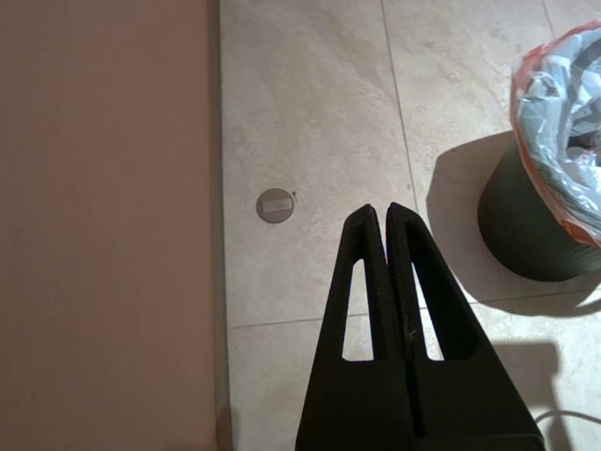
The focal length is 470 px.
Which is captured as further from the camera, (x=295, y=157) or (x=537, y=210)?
(x=295, y=157)

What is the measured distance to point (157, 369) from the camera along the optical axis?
42.6 centimetres

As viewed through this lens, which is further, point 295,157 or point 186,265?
point 295,157

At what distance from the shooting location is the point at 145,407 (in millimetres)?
397

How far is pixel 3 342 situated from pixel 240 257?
447 mm

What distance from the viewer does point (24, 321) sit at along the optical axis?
277 mm

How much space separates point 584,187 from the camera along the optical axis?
411 millimetres

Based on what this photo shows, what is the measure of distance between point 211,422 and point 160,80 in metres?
0.396

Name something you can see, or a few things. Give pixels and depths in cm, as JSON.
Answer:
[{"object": "bin", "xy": [522, 232], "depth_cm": 56.4}]

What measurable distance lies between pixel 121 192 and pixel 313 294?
34.2 cm

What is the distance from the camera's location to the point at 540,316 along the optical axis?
0.645 metres

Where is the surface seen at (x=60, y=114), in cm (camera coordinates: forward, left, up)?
(35.6, 17.4, 8.0)

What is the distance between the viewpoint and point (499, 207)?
1.992 ft

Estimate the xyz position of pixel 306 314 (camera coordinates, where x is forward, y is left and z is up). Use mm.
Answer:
(665, -10, -128)

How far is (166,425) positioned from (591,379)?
558mm

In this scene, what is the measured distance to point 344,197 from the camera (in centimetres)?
73.9

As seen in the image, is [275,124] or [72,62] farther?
[275,124]

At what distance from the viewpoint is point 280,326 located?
65.9 cm
